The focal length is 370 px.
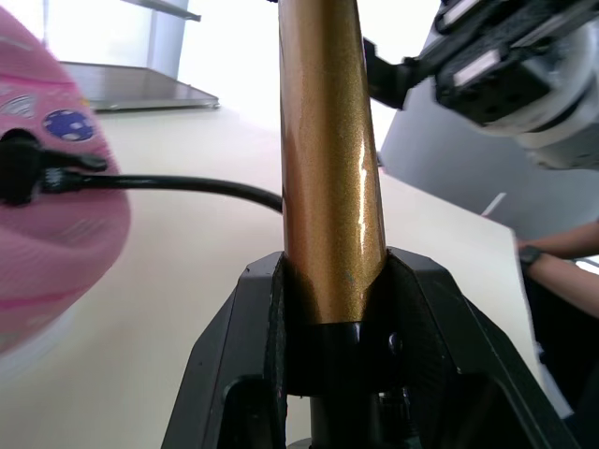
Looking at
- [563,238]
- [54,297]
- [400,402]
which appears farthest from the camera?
[563,238]

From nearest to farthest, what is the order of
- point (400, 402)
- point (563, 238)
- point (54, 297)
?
point (400, 402), point (54, 297), point (563, 238)

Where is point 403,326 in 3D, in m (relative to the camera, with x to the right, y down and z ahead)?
(0.022, 0.021, 0.076)

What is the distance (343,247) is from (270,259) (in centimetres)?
1.8

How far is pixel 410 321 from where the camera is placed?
0.239 ft

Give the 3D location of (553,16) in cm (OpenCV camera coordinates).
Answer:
(9.3, -7.6, 13.3)

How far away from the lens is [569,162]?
0.711 feet

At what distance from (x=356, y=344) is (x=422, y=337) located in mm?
15

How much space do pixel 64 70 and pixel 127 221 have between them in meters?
0.09

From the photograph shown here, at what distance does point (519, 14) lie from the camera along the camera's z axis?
0.471 ft

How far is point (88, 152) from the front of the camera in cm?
18.9

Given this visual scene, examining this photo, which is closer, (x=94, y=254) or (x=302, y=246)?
(x=302, y=246)

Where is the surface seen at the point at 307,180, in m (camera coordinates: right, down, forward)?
(0.002, -0.010, 0.088)

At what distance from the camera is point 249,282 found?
0.08 m

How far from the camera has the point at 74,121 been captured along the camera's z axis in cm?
19.2

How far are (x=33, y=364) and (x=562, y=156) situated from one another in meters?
0.30

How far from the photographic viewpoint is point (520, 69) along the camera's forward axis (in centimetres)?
13.6

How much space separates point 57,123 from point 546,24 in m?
0.22

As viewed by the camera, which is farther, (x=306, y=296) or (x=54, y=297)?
(x=54, y=297)

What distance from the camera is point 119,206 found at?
19.0cm

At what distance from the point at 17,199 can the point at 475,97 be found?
0.623ft

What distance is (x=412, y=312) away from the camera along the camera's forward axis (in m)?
0.07

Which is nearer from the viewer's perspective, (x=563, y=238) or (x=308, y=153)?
(x=308, y=153)
